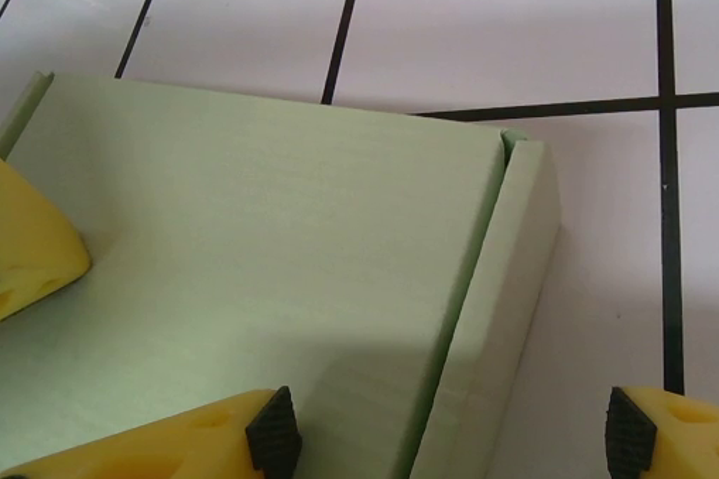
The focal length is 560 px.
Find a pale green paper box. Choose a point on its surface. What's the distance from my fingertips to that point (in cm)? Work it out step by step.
Where the fingertips would meet: at (449, 419), depth ≈ 9.3 cm
Pale green paper box: at (345, 256), depth ≈ 10.7 cm
Ahead = object depth - fingertip depth = 10.7 - 9.3 = 1.4 cm
Right of the fingertips ≈ -2.0 cm
Down from the fingertips ≈ -2.6 cm
Total distance = sqrt(ahead^2 + right^2 + down^2) = sqrt(1.4^2 + (-2.0)^2 + (-2.6)^2) = 3.6 cm
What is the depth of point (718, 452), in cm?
6.8
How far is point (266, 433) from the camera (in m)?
0.08
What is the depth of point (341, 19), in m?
0.19
